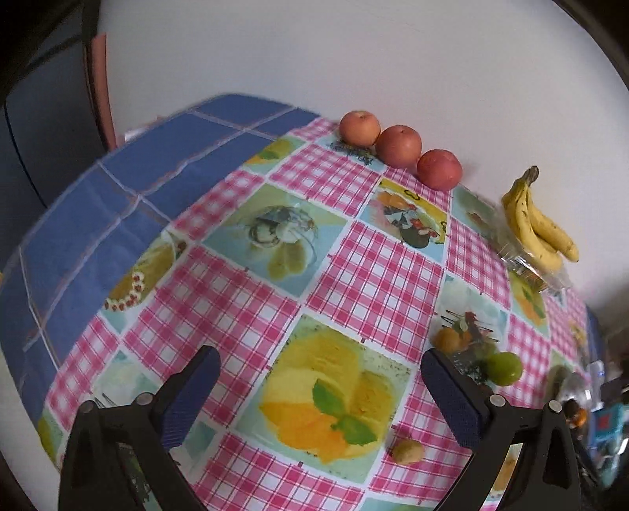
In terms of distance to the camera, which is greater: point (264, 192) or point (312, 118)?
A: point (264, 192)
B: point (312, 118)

B

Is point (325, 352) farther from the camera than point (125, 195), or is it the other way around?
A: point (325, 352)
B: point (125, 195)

B

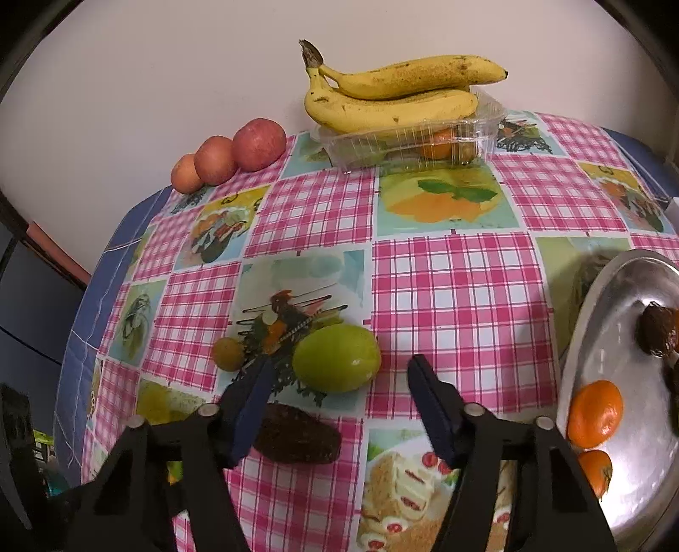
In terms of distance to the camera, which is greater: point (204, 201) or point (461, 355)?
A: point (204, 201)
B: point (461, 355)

A

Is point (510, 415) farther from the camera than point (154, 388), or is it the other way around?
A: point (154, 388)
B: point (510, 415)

A

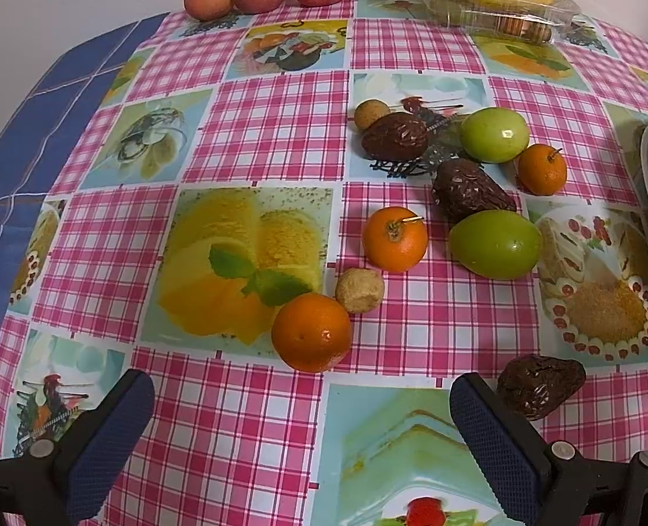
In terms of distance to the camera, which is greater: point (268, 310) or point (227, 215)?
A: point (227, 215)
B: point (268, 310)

A

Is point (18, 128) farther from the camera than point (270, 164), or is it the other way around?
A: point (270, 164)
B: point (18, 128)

B

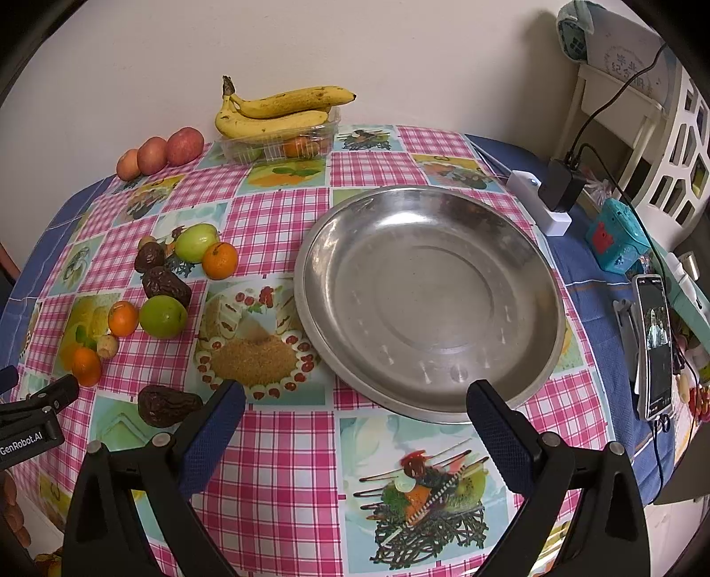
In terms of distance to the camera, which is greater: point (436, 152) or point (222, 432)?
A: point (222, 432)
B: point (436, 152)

B

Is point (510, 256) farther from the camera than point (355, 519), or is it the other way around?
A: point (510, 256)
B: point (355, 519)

A

